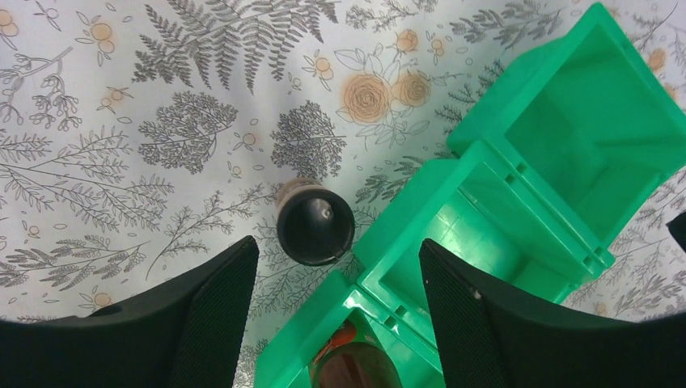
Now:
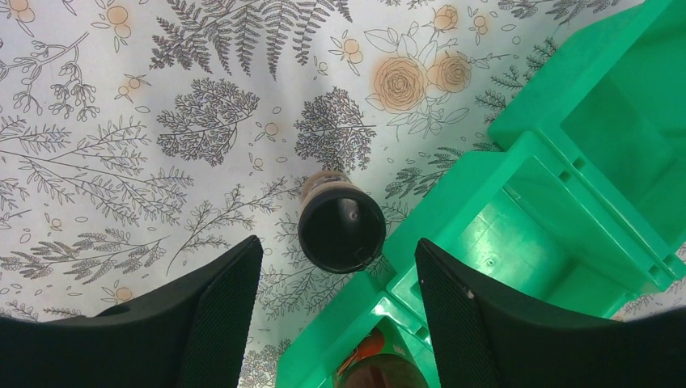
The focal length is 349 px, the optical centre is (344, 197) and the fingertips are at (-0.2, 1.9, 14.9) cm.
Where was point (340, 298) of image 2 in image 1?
[314, 298]
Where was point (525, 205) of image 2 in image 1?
[481, 208]
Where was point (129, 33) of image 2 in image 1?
[112, 48]
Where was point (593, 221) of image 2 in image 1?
[535, 218]
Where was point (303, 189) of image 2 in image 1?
[279, 195]
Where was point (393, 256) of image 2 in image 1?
[363, 255]
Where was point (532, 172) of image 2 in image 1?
[483, 176]
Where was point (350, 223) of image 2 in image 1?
[323, 220]
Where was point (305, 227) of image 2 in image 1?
[283, 227]
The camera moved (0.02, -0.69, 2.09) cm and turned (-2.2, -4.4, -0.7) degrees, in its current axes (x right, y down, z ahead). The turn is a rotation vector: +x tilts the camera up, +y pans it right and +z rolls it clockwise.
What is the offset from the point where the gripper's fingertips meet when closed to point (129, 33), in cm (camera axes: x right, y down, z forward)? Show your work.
In image 1: (112, 48)
Lens distortion: small
Corrected for the turn = (112, 48) rotated by (2.2, 4.4, 0.7) degrees = (147, 37)
Disparity in x = 147 - 129 = 18 px
Pixels from centre = 147 - 344 = -197 px
Depth = (focal length · move right - pixels from centre · move ahead) / disparity = (349 · 0.02 - (-197) · 2.09) / 18 = (6.98 - (-411.73)) / 18 = 418.71 / 18 = 23.3 cm
Right of the camera ≈ -14.6 cm
Down from the camera ≈ -11.1 cm
From the fingertips = (right, down, depth) - fingertips = (-14.6, -11.1, 23.3) - (-0.2, 1.9, 14.9) = (-14.4, -13.0, 8.4) cm
Would closing now pinch that exact spot? no
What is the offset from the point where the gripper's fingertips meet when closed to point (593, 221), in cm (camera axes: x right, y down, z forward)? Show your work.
In image 1: (535, 218)
Lens distortion: small
Corrected for the turn = (535, 218) rotated by (2.2, 4.4, 0.7) degrees = (571, 208)
Disparity in x = 571 - 593 = -22 px
Pixels from centre = 571 - 344 = 227 px
Depth = (focal length · move right - pixels from centre · move ahead) / disparity = (349 · 0.02 - 227 · 2.09) / (-22) = (6.98 - 474.43) / (-22) = -467.45 / (-22) = 21.2 cm
Right of the camera ≈ 15.3 cm
Down from the camera ≈ 1.5 cm
From the fingertips = (right, down, depth) - fingertips = (15.3, 1.5, 21.2) - (-0.2, 1.9, 14.9) = (15.5, -0.4, 6.3) cm
Would closing now pinch that exact spot? no
